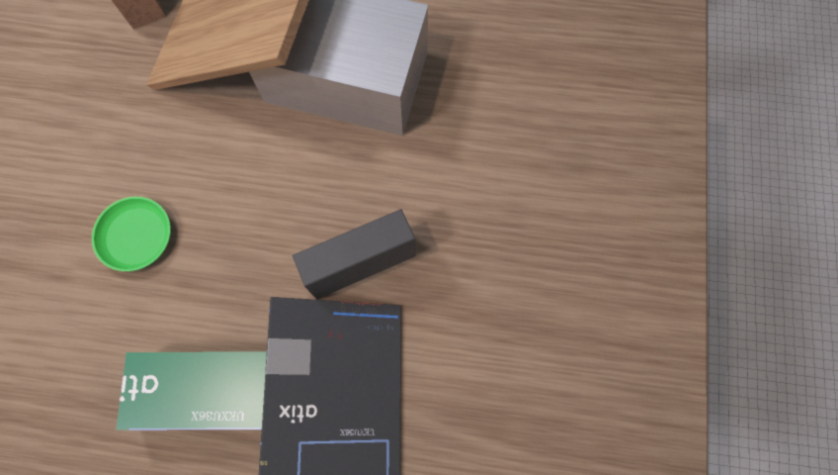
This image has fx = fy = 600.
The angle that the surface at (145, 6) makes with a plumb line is 0°.
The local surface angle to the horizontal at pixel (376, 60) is 0°.
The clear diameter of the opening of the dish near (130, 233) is 51 millimeters.
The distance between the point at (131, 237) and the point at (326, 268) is 157 millimeters.
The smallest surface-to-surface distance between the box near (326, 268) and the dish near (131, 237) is 97 millimeters.
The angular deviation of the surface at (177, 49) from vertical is 55°.
